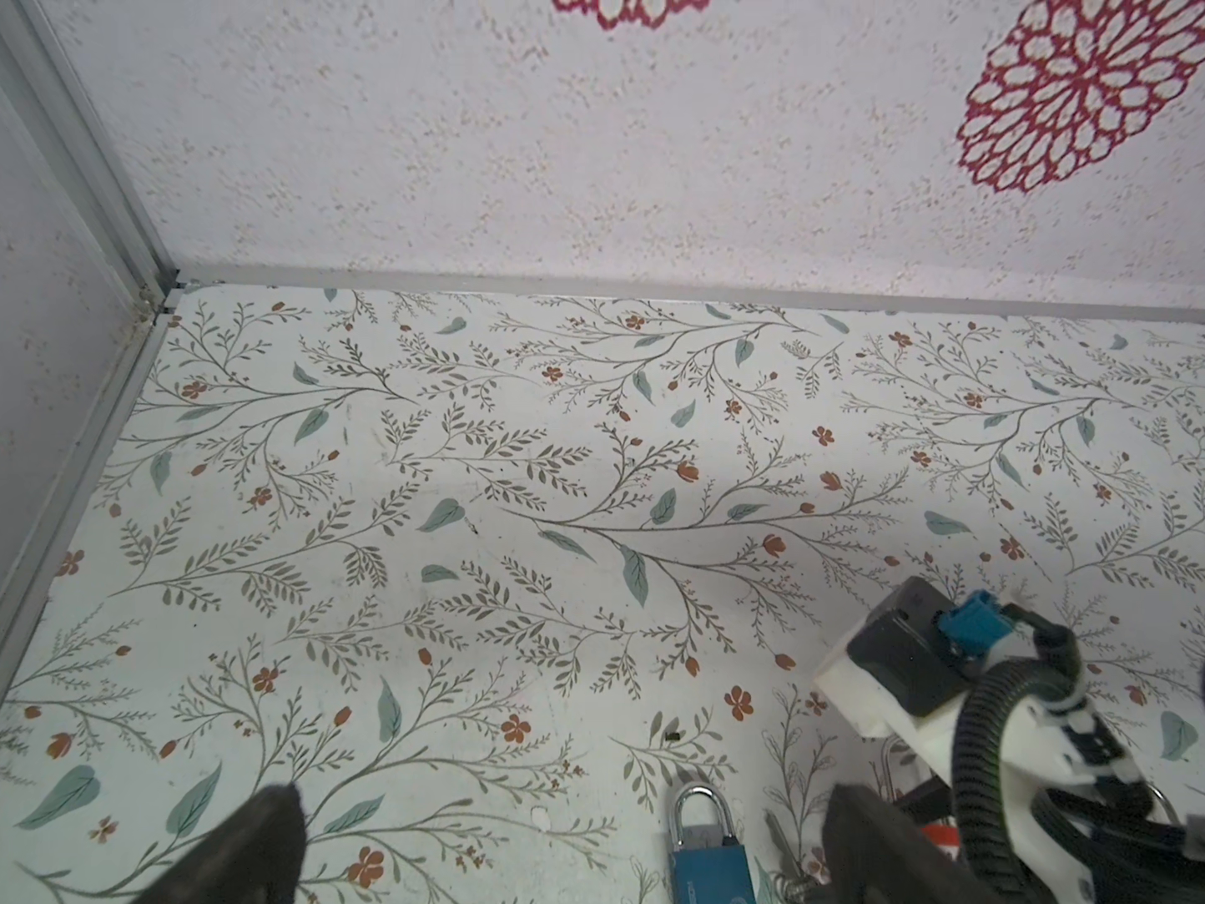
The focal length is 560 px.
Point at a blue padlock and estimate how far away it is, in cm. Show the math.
Position in the image: (714, 895)
Endpoints: (672, 867), (746, 855)
Span in pixels = sqrt((746 - 672)^2 + (867 - 855)^2) = 75 px
Real span: about 3.6 cm
Distance from the camera = focal length * real span / span in pixels = 560 * 3.6 / 75 = 26.9 cm
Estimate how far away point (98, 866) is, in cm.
25.8
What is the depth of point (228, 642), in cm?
31.5
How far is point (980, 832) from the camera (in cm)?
15.0
